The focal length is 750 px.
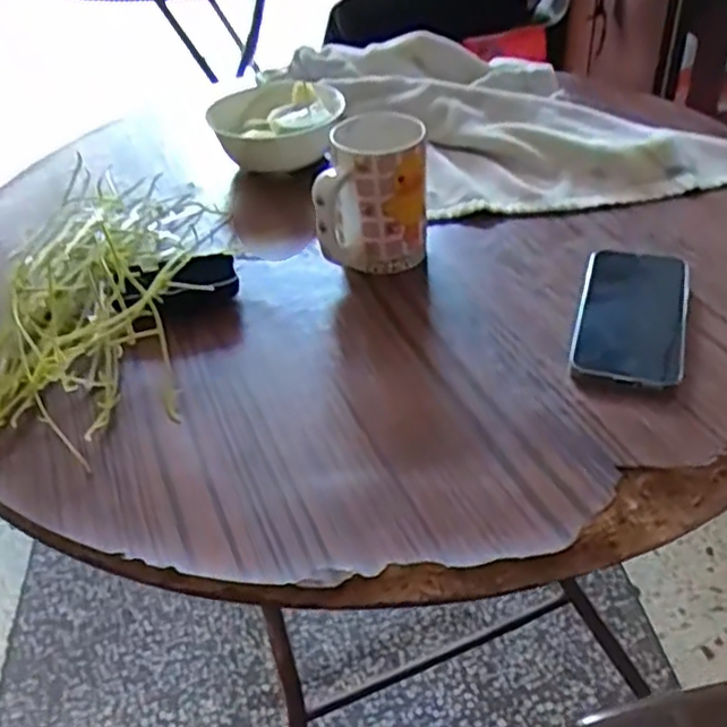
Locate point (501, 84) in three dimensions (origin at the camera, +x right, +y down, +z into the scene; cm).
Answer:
(16.5, -33.6, 90.7)

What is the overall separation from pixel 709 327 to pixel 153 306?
1.463ft

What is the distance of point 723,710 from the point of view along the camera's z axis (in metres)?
0.330

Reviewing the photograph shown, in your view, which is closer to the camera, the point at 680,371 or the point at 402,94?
the point at 680,371

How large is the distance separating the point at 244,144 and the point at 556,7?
5.409 feet

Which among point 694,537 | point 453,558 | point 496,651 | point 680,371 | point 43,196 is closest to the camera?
point 453,558

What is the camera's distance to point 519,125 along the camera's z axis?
2.812ft

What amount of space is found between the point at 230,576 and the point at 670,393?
332mm

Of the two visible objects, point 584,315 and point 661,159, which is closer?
point 584,315

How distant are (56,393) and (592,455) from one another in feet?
1.294

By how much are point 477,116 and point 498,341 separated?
0.406 meters

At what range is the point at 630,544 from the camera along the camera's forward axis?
46.7 cm

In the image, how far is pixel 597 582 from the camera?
1275 mm

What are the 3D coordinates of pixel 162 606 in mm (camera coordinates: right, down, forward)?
(-347, 419, 1303)

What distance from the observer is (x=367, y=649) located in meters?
1.206

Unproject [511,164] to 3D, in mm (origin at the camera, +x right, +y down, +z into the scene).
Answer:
(158, -212, 804)

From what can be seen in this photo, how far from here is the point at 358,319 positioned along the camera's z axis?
2.091 ft

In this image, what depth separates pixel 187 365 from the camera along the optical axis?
601 millimetres

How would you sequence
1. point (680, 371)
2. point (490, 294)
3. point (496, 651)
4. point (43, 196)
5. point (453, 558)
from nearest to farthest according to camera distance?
point (453, 558) → point (680, 371) → point (490, 294) → point (43, 196) → point (496, 651)

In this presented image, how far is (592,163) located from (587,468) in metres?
0.433

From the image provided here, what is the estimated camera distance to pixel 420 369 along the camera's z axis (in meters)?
0.583

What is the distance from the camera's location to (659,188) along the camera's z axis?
0.765m

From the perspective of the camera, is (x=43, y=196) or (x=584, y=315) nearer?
(x=584, y=315)
